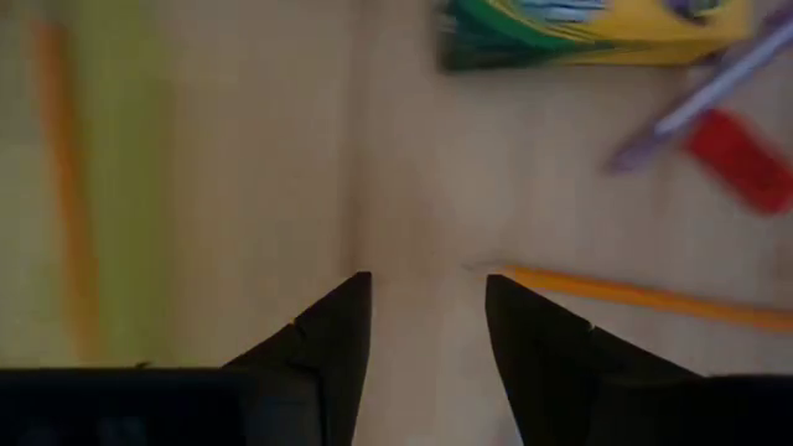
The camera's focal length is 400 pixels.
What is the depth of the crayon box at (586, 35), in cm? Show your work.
Actual size ≈ 10.9 cm
Endpoints: (438, 35), (747, 35)
Size in pixels = 747 - 438 = 309 px
Distance from the camera = focal length * actual size / size in pixels = 400 * 10.9 / 309 = 14.1 cm
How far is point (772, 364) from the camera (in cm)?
18.4
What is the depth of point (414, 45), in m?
0.151
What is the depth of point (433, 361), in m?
0.164
